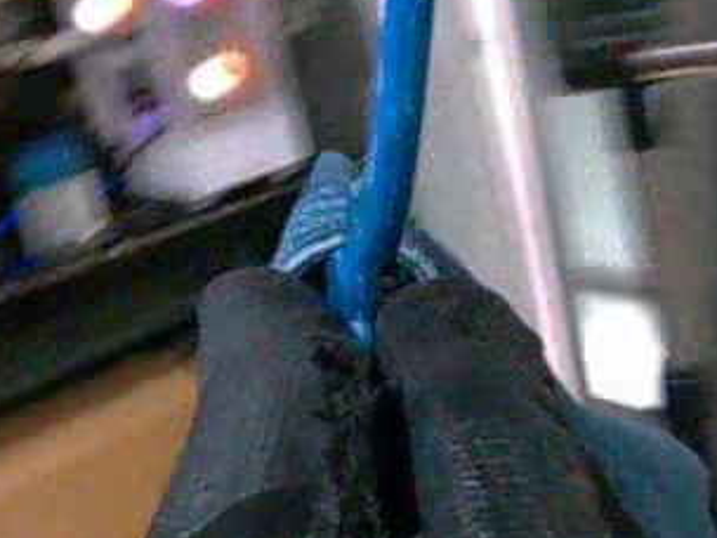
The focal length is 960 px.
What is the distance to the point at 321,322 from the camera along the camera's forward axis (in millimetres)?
83

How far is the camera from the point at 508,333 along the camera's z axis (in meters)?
0.081

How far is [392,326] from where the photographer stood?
0.081 meters

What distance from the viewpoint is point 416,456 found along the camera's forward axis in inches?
2.67
